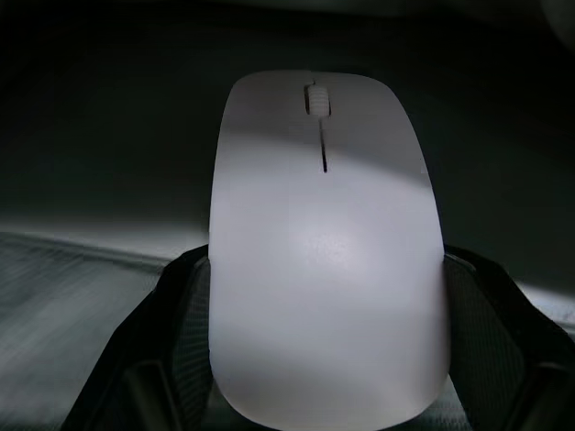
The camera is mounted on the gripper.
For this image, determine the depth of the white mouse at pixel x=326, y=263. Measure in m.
About 0.082 metres
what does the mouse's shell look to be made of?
smooth plastic
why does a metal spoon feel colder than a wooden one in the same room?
Metal conducts heat away from your hand faster than wood does.
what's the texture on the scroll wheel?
It has small ridges across it.
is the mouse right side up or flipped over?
It's right side up, with its scroll wheel showing.
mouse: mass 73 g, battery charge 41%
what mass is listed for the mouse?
73 g
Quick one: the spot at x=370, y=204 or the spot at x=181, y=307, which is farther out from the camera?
The spot at x=370, y=204
